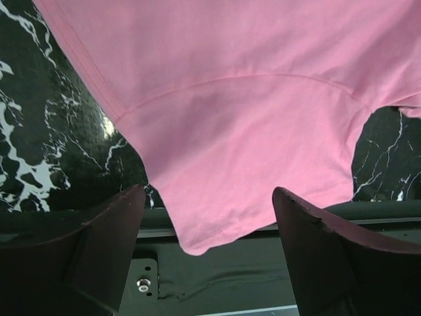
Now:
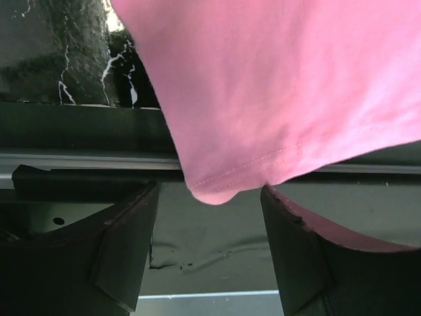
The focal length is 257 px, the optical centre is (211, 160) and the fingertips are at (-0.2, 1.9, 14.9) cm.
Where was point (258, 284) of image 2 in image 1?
[231, 307]
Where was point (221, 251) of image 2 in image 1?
[203, 284]
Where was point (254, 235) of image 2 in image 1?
[223, 272]
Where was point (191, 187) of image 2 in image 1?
[182, 245]
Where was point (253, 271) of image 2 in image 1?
[226, 297]
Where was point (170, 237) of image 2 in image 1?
[170, 276]
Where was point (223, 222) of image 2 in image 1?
[203, 265]
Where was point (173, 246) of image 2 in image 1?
[172, 282]
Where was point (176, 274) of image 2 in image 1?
[175, 302]
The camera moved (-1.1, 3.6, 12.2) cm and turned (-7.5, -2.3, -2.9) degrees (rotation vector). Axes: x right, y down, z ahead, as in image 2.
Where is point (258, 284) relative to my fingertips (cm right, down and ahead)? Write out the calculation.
Same point in image 1: (231, 307)
Lens distortion: small, but there's too little parallax to triangulate reliably
Depth by eye ≈ 21.6 cm
Right of the camera = (x − centre x) × depth / focal length = (258 − 211) × 21.6 / 257 = 4.0 cm
Down from the camera = (y − centre y) × depth / focal length = (284 − 160) × 21.6 / 257 = 10.4 cm
Offset = (right, down, depth) − fingertips = (4.0, 10.4, 21.6) − (-0.2, 1.9, 14.9) = (4.2, 8.5, 6.7) cm
If I closed now, would that point be between the fingertips? no
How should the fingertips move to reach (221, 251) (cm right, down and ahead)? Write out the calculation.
Same point in image 1: (203, 284)
Lens distortion: small
Without the rotation = (203, 284) rotated by (7.5, 2.3, 2.9) degrees = (208, 244)
Parallax in x = 208 − 221 = -13 px
Pixels from centre = 208 − 211 = -3 px
Depth = (focal length × move right − pixels from centre × move ahead) / parallax = (257 × (-1.1) − (-3) × 12.2) / (-13) = (-282.7 − (-36.6)) / (-13) = -246.1 / (-13) = 18.9 cm
Right of the camera = (x − centre x) × depth / focal length = (221 − 211) × 18.9 / 257 = 0.7 cm
Down from the camera = (y − centre y) × depth / focal length = (251 − 160) × 18.9 / 257 = 6.7 cm
Offset = (right, down, depth) − fingertips = (0.7, 6.7, 18.9) − (-0.2, 1.9, 14.9) = (0.9, 4.8, 4.0) cm
If I closed now, would that point be between the fingertips? no
